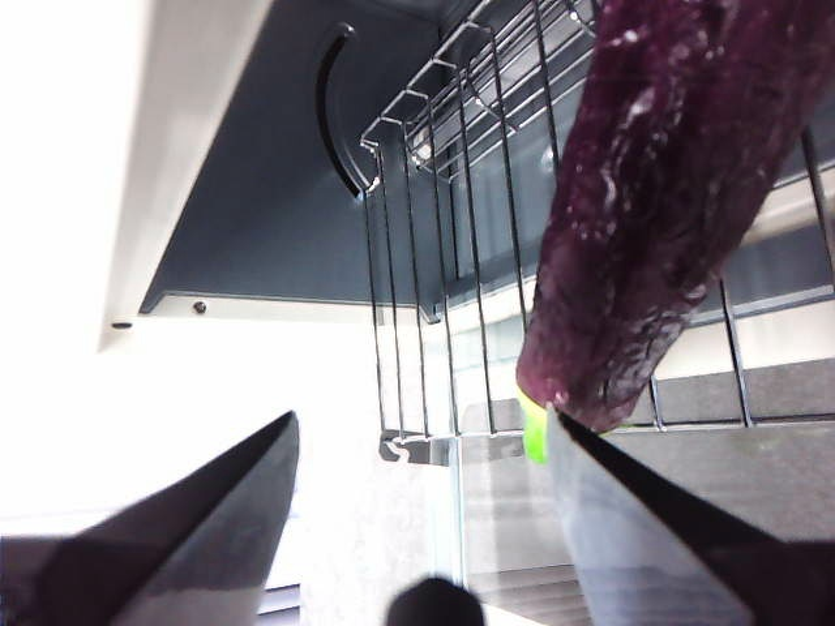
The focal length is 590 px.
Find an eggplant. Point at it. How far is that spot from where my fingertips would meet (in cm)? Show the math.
Where the fingertips would meet: pixel (427, 424), depth ≈ 13.4 cm
Eggplant: pixel (666, 194), depth ≈ 11.2 cm
Ahead = object depth - fingertip depth = 11.2 - 13.4 = -2.2 cm
Right of the fingertips ≈ 4.5 cm
Down from the fingertips ≈ -4.8 cm
Total distance = √(ahead² + right² + down²) = √((-2.2)² + 4.5² + (-4.8)²) = 6.9 cm
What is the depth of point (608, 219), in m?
0.118
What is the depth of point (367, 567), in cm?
47.1
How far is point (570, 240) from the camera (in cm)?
12.5
